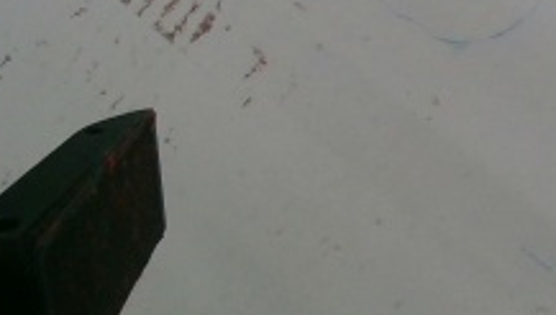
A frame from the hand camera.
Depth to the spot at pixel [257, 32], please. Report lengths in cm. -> Somewhere near 25.7 cm.
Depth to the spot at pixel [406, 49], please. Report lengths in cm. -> Somewhere near 24.0 cm.
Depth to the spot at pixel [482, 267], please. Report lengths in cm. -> Somewhere near 22.1 cm.
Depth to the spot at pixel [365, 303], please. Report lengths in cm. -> Somewhere near 23.0 cm.
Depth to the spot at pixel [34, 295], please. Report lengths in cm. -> Somewhere near 6.8 cm.
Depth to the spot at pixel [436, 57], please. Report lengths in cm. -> Somewhere near 23.7 cm.
